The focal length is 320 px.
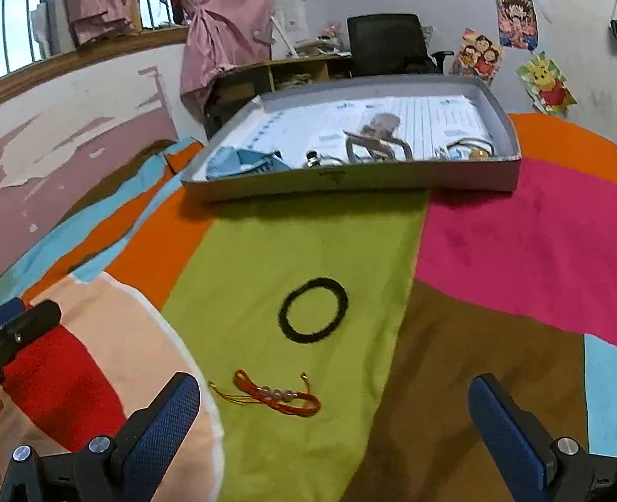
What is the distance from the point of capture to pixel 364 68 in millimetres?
1581

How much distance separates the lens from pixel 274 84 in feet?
3.850

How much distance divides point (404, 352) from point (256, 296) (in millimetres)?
133

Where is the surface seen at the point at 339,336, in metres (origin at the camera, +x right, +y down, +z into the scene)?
(0.023, 0.063, 0.231)

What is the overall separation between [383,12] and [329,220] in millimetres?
2068

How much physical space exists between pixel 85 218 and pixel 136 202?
176 millimetres

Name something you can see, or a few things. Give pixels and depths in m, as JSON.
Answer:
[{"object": "bed", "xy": [564, 245], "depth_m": 0.199}, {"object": "tray", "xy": [355, 183], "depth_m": 0.272}]

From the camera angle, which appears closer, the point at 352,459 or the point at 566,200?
the point at 352,459

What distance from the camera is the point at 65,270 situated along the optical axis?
0.588 m

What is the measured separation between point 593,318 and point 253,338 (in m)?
0.269

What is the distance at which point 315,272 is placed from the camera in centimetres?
26.9

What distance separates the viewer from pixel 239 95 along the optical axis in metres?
1.152

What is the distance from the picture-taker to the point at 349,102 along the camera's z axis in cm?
43.5

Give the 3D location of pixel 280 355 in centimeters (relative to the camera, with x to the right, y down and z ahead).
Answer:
(-2.2, 7.8, 23.2)

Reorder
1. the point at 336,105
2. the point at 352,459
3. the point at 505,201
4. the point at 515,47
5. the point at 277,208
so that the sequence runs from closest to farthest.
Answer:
the point at 352,459 < the point at 505,201 < the point at 277,208 < the point at 336,105 < the point at 515,47

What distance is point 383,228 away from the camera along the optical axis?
0.872ft

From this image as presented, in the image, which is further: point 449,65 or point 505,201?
point 449,65

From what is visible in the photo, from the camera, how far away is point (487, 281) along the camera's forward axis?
0.696 ft
